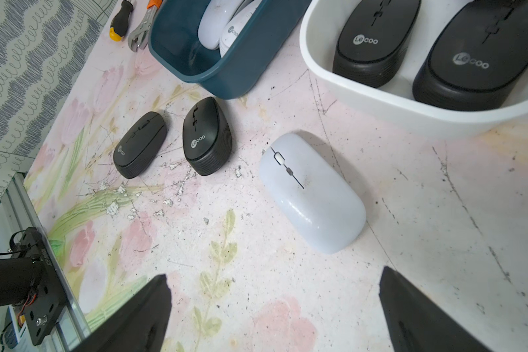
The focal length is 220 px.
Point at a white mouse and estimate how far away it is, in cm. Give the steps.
Position in the image: (317, 200)
Edges: (271, 146), (352, 241)
Apparent span = sqrt((352 - 271)^2 + (241 - 146)^2) = 125 px
Real span ≈ 10.7 cm
Depth = focal length * real span / apparent span = 220 * 10.7 / 125 = 18.8 cm
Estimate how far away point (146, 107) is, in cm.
36.5
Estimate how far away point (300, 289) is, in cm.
19.4
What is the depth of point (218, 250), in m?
0.239
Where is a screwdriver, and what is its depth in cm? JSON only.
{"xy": [119, 26], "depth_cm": 44.6}
